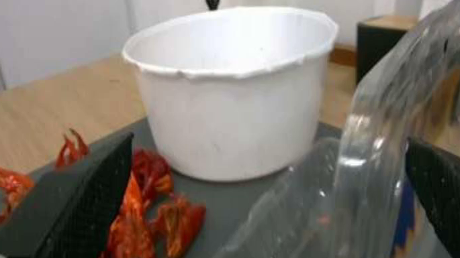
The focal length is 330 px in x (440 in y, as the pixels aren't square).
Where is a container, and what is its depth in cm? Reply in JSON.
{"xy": [230, 78], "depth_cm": 25.8}
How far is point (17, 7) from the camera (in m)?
0.94
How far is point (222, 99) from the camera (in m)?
0.27
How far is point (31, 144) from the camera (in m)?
0.42
